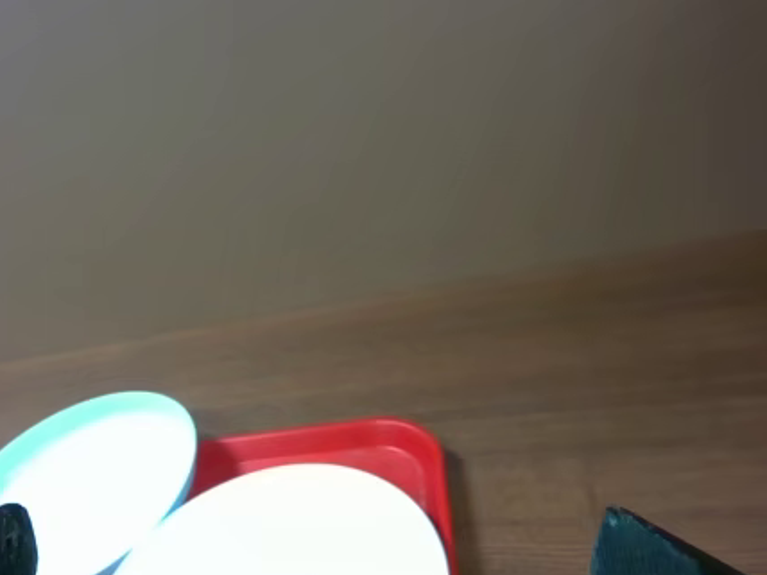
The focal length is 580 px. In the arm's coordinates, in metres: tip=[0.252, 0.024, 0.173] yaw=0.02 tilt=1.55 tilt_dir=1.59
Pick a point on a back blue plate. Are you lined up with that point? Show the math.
Back blue plate: pixel (77, 484)
Going straight down, the gripper lands: below the picture
Gap right in the picture ≈ -0.230 m
Gap up in the picture ≈ 0.271 m
Picture right, in the arm's axes = (cos(yaw), sin(yaw)) = (cos(0.02), sin(0.02)) = (1.000, 0.020)
Picture up, in the arm's axes = (-sin(yaw), cos(yaw)) = (-0.020, 1.000)
Move = gap right × picture right + gap up × picture up = -0.230 × (1.000, 0.020) + 0.271 × (-0.020, 1.000) = (-0.235, 0.266) m
Target = tip + move = (0.252, 0.024) + (-0.235, 0.266) = (0.017, 0.290) m
Distance to move = √((-0.235)² + 0.266²) = 0.355 m
Lined up (within 0.02 m)? 0.355 ≥ 0.02, so no
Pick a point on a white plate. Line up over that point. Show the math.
White plate: pixel (282, 556)
Going straight down, the gripper lands: below the picture
Gap right in the picture ≈ -0.065 m
Gap up in the picture ≈ 0.170 m
Picture right, in the arm's axes = (cos(yaw), sin(yaw)) = (cos(0.02), sin(0.02)) = (1.000, 0.020)
Picture up, in the arm's axes = (-sin(yaw), cos(yaw)) = (-0.020, 1.000)
Move = gap right × picture right + gap up × picture up = -0.065 × (1.000, 0.020) + 0.170 × (-0.020, 1.000) = (-0.068, 0.169) m
Target = tip + move = (0.252, 0.024) + (-0.068, 0.169) = (0.184, 0.193) m
Distance to move = √((-0.068)² + 0.169²) = 0.182 m
Lined up before the move (within 0.02 m)? 0.182 ≥ 0.02, so no
